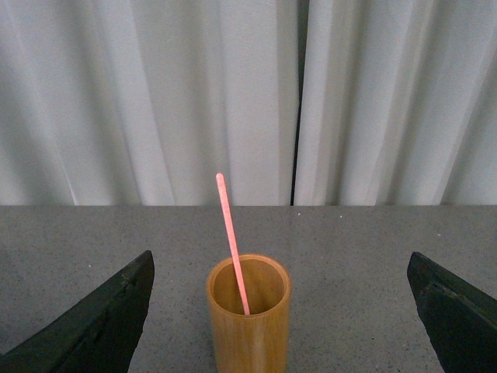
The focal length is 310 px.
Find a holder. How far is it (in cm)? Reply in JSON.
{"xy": [248, 318], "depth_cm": 25.7}
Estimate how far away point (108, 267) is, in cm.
49.2
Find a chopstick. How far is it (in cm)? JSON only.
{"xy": [231, 242], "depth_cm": 31.5}
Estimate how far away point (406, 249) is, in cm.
52.2
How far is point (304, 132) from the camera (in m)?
0.570
